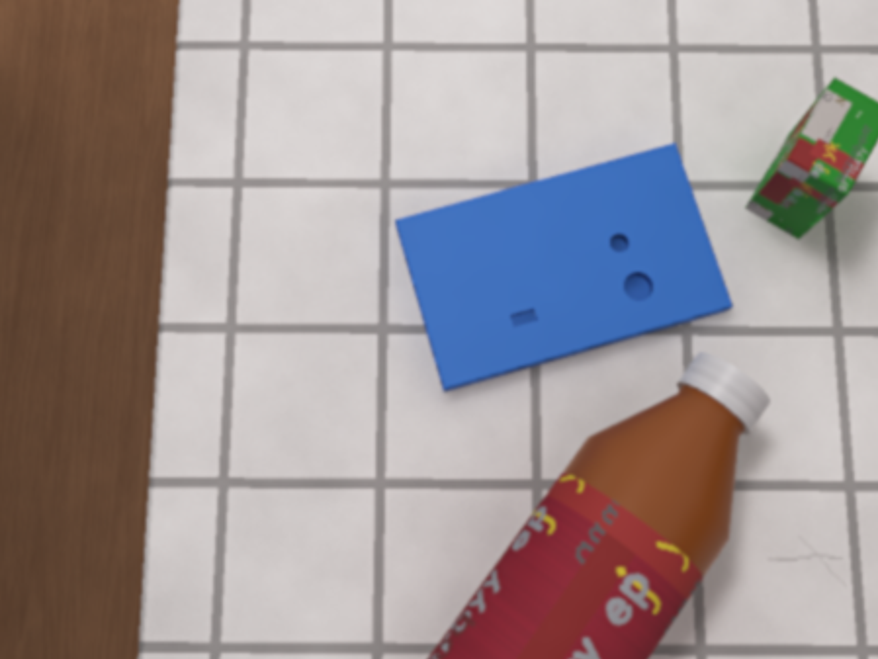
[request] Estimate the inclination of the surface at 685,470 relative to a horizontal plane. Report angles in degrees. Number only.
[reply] 28
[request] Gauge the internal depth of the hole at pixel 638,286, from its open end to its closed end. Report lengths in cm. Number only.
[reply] 0.7
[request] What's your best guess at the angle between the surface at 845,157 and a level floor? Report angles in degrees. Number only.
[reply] 0
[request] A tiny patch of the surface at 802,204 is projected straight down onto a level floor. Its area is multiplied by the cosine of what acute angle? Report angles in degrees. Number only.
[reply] 90
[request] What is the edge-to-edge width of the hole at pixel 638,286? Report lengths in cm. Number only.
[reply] 1.1
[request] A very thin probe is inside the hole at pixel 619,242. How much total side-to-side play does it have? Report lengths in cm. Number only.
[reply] 0.7
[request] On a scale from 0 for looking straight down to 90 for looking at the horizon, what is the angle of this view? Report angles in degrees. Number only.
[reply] 10
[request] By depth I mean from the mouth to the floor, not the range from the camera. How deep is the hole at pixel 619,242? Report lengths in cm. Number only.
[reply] 0.6
